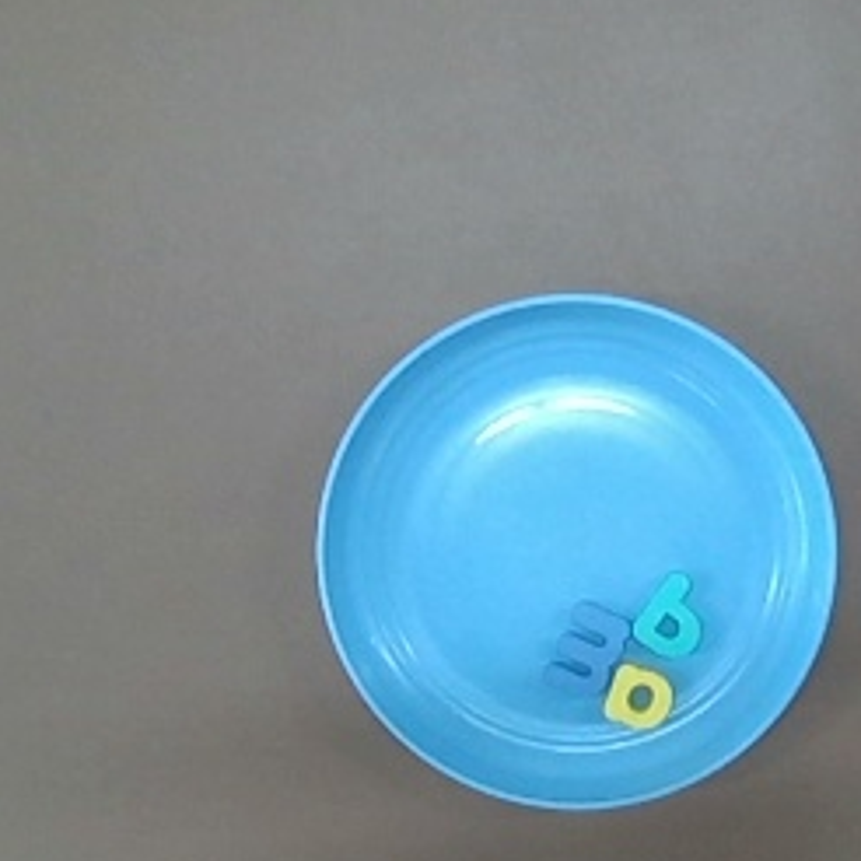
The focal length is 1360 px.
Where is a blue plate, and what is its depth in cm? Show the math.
Pixel: (575, 537)
Endpoints: (320, 551), (834, 551)
Apparent span = 834 - 320 = 514 px
Physical span ~ 19.5 cm
Depth = focal length * physical span / apparent span = 1360 * 19.5 / 514 = 51.6 cm
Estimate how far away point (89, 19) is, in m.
0.515
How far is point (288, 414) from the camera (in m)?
0.535
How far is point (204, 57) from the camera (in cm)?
51.6
